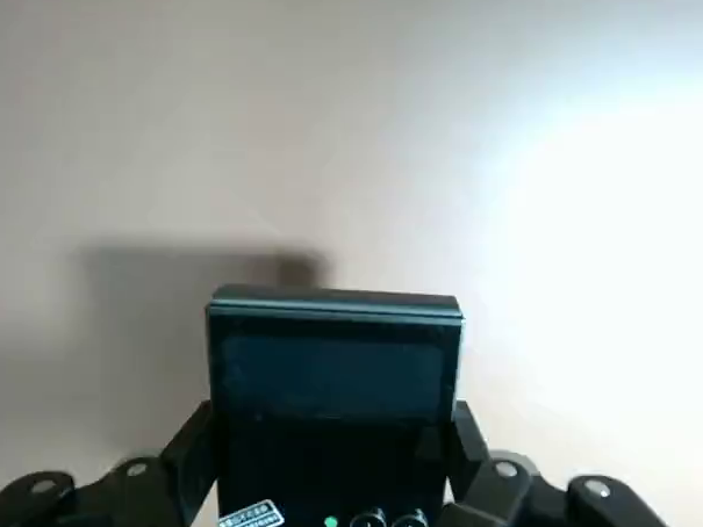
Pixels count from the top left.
From the lens, the spot at pixel (568, 474) is about two hundred eleven millimetres away.
Seen from the camera, of the spot at pixel (504, 427) and the spot at pixel (581, 510) the further one is the spot at pixel (504, 427).
From where the picture was taken, the spot at pixel (294, 56) is about one hundred sixty-six millimetres away.
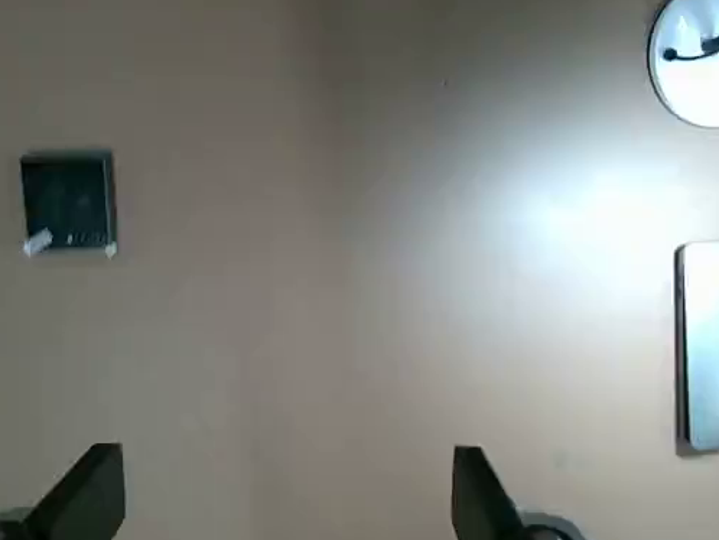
From the lens, the spot at pixel (595, 264) is about five hundred seventy millimetres away.
Seen from the camera, of the spot at pixel (572, 58) and the spot at pixel (465, 454) the further one is the spot at pixel (572, 58).
From where the picture was taken, the spot at pixel (523, 90) is about five hundred thirty-nine millimetres away.
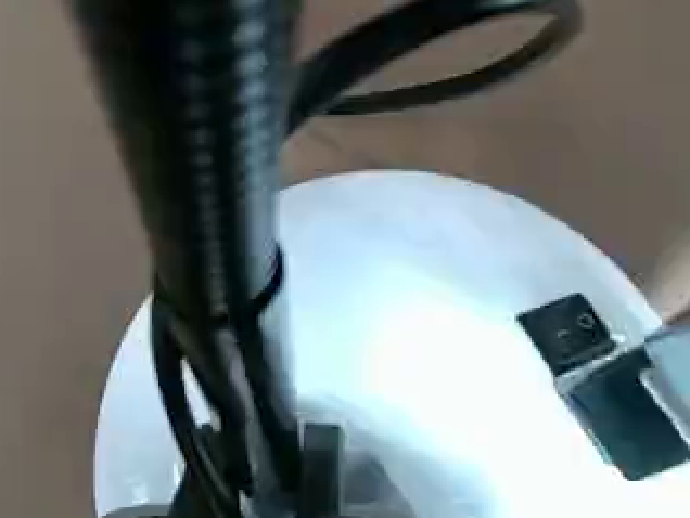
From the lens, the spot at pixel (389, 412) is about one hundred ninety-one millimetres away.
Seen from the camera, of the spot at pixel (64, 276) and the spot at pixel (571, 98) the further one is the spot at pixel (571, 98).
From where the picture was taken, the spot at pixel (302, 139) is about two hundred forty millimetres away.
